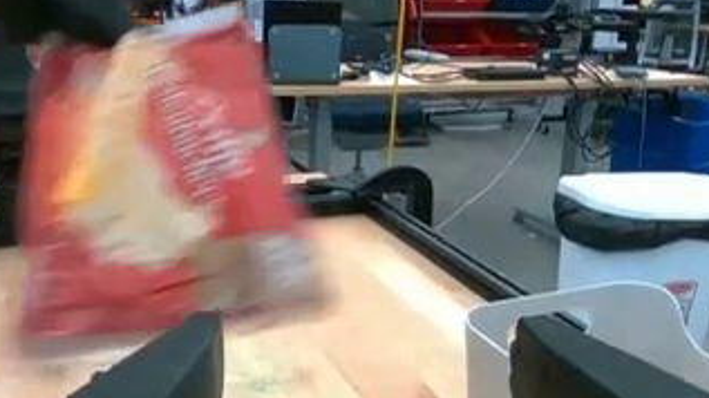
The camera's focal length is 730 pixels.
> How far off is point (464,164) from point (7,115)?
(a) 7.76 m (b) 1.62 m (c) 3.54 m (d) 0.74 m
(c)
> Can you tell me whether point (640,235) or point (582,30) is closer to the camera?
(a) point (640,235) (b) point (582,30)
(a)
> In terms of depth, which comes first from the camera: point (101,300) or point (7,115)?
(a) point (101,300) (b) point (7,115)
(a)
